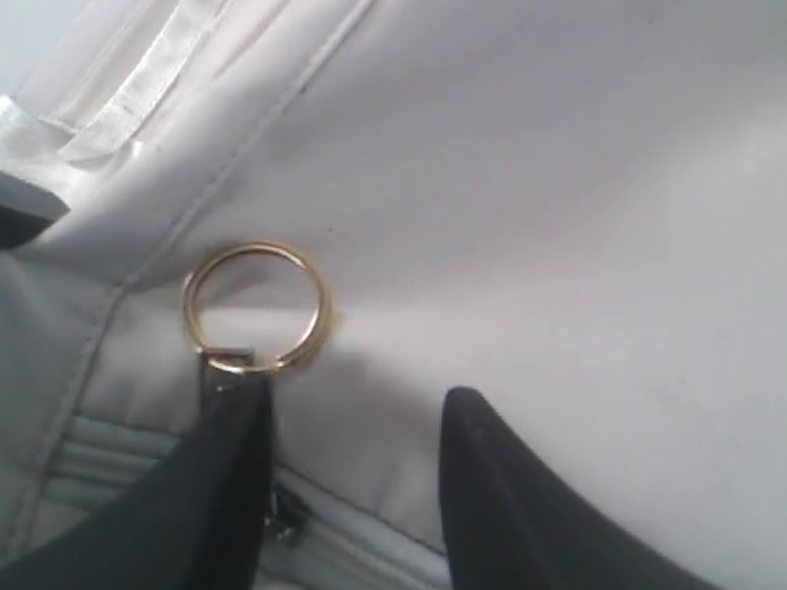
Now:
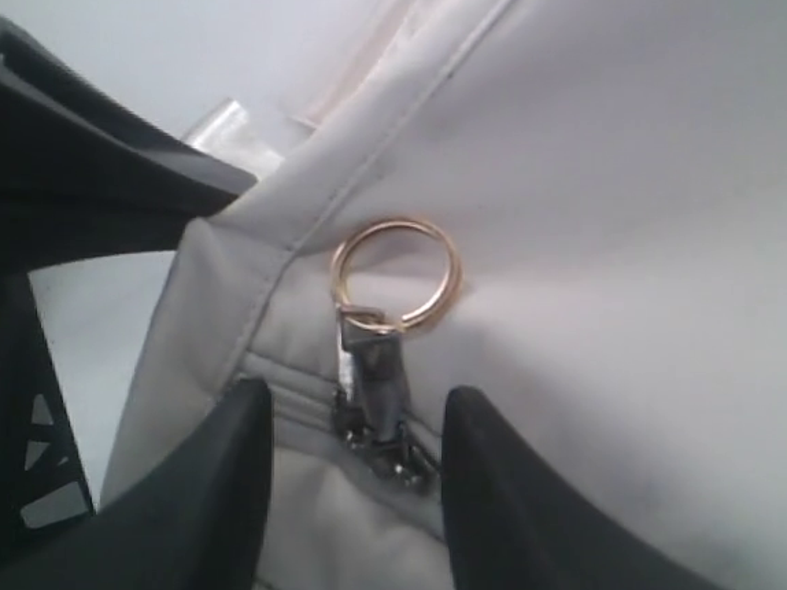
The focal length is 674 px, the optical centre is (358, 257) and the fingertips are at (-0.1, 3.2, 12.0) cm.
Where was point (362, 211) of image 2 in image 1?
[210, 237]
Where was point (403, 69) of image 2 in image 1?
[250, 82]
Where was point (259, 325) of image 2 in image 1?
[89, 381]
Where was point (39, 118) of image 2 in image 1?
out of view
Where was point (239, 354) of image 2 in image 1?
[65, 420]
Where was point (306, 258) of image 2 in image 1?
[140, 294]
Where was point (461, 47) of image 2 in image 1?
[313, 59]
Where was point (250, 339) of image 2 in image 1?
[78, 399]
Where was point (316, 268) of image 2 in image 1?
[157, 305]
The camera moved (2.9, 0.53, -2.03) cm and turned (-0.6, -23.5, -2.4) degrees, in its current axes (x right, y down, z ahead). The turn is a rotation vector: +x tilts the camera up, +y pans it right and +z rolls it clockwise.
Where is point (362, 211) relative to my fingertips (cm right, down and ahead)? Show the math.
In image 1: (210, 237)
Lens distortion: small
Corrected for the turn = (210, 237) rotated by (0.6, 23.5, 2.4) degrees = (491, 230)
Parallax in x = 491 - 362 = 129 px
Pixels from centre = 491 - 358 = 133 px
Depth = (focal length · move right - pixels from centre · move ahead) / parallax = (674 · 2.9 - 133 · (-2.03)) / 129 = (1954.6 - (-269.99)) / 129 = 2224.59 / 129 = 17.2 cm
Right of the camera = (x - centre x) · depth / focal length = (362 - 358) · 17.2 / 674 = 0.1 cm
Down from the camera = (y - centre y) · depth / focal length = (211 - 257) · 17.2 / 674 = -1.2 cm
From the fingertips = (right, down, depth) - fingertips = (0.1, -1.2, 17.2) - (-0.1, 3.2, 12.0) = (0.2, -4.4, 5.2) cm
Between the fingers? no
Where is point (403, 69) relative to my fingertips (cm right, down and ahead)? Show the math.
In image 1: (250, 82)
Lens distortion: small
Corrected for the turn = (250, 82) rotated by (0.6, 23.5, 2.4) degrees = (539, 72)
Parallax in x = 539 - 403 = 136 px
Pixels from centre = 539 - 358 = 181 px
Depth = (focal length · move right - pixels from centre · move ahead) / parallax = (674 · 2.9 - 181 · (-2.03)) / 136 = (1954.6 - (-367.43)) / 136 = 2322.03 / 136 = 17.1 cm
Right of the camera = (x - centre x) · depth / focal length = (403 - 358) · 17.1 / 674 = 1.1 cm
Down from the camera = (y - centre y) · depth / focal length = (69 - 257) · 17.1 / 674 = -4.8 cm
From the fingertips = (right, down, depth) - fingertips = (1.1, -4.8, 17.1) - (-0.1, 3.2, 12.0) = (1.2, -8.0, 5.1) cm
Between the fingers? no
